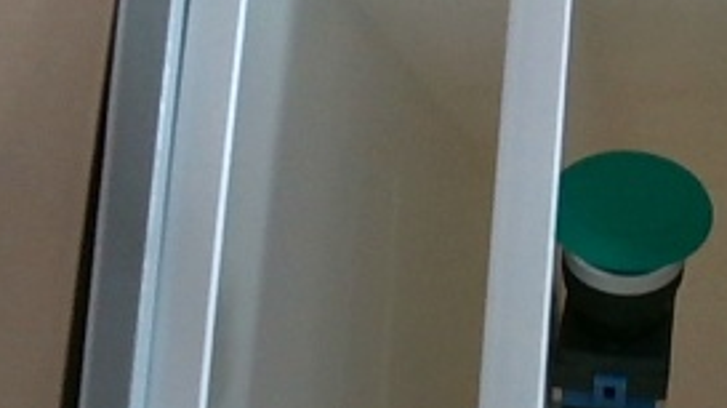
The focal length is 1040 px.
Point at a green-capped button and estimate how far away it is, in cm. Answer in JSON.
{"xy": [632, 238], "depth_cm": 23.4}
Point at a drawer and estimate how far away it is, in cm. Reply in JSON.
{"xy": [507, 308], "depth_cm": 19.5}
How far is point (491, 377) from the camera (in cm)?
19.4
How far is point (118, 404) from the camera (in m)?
0.200
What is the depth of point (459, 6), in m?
0.294
